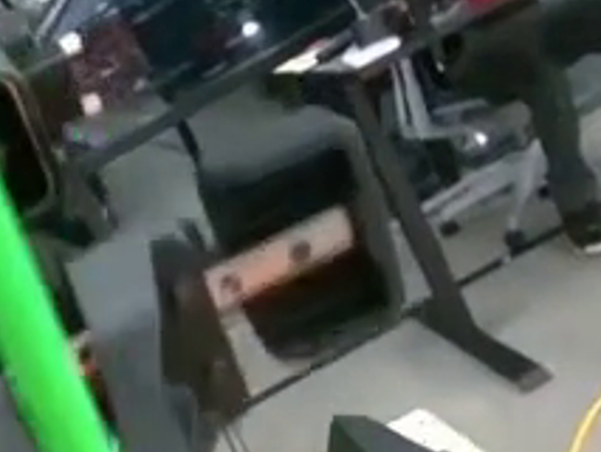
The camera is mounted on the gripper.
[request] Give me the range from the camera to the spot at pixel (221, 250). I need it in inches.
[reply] 9.6 in from the camera.
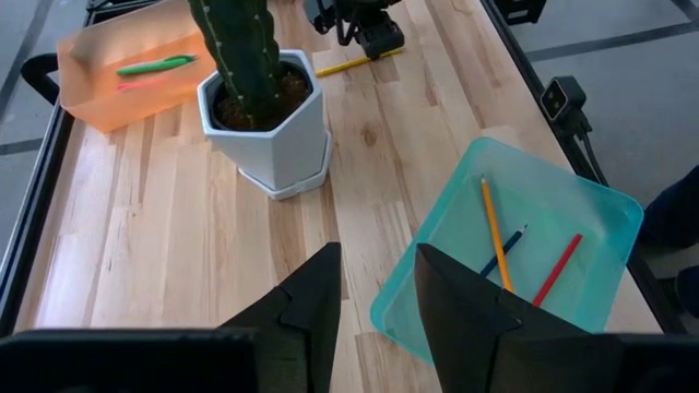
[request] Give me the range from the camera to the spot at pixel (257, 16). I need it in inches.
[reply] 11.7 in from the camera.
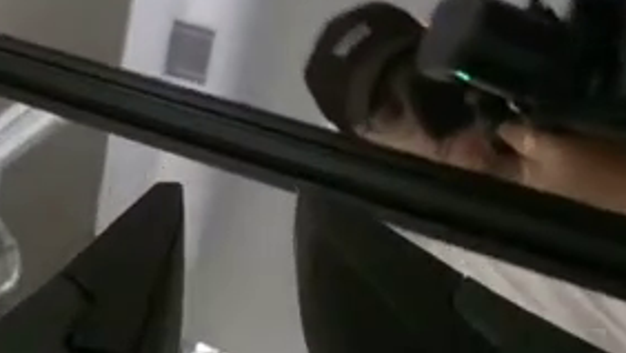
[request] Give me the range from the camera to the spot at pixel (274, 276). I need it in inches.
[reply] 147.5 in from the camera.
